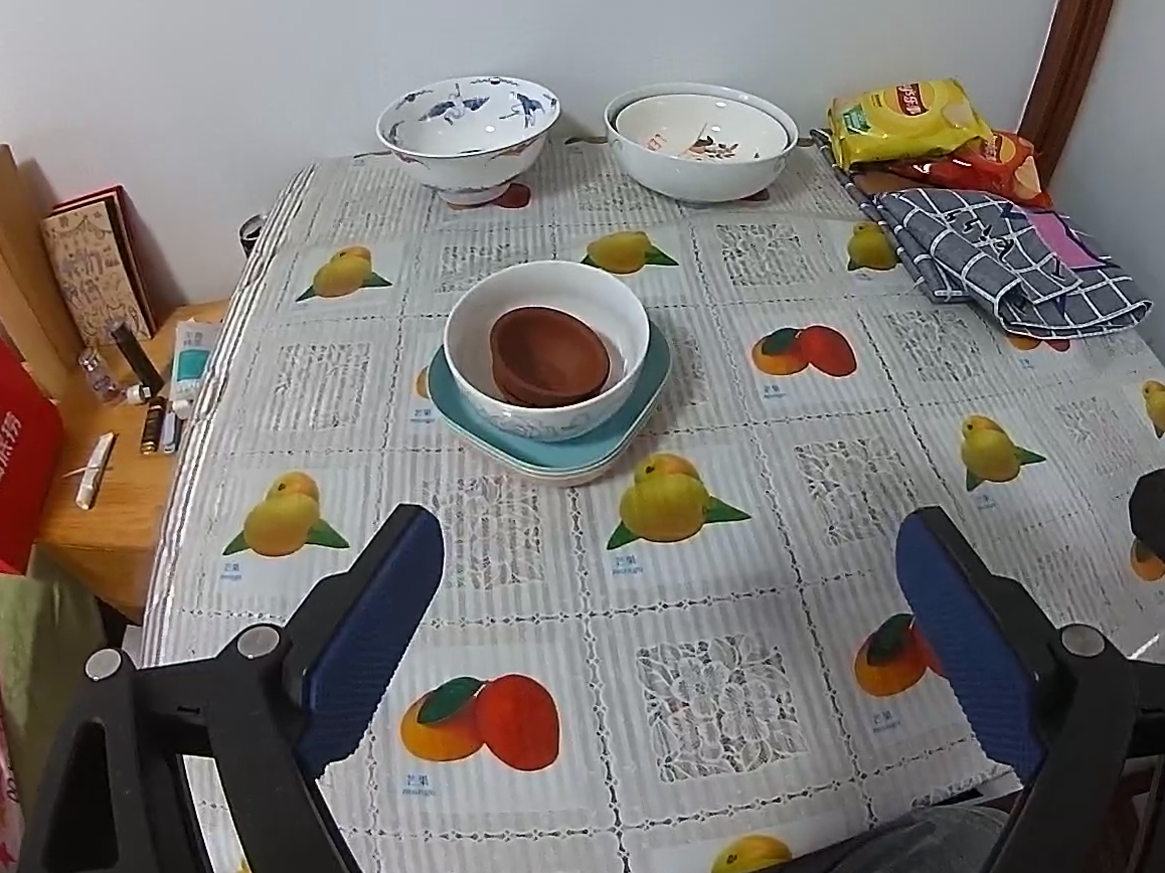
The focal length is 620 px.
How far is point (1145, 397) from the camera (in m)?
0.465
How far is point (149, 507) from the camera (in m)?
0.458
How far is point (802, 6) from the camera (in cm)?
61.7
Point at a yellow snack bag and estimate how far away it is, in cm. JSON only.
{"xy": [923, 119], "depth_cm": 61.0}
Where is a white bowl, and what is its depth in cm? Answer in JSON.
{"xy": [581, 292], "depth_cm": 39.5}
